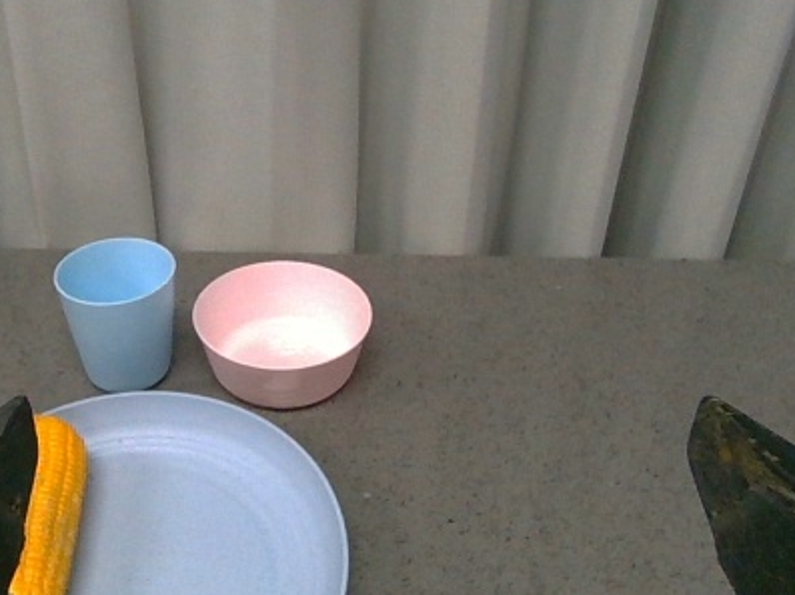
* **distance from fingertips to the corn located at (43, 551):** 0.331 m
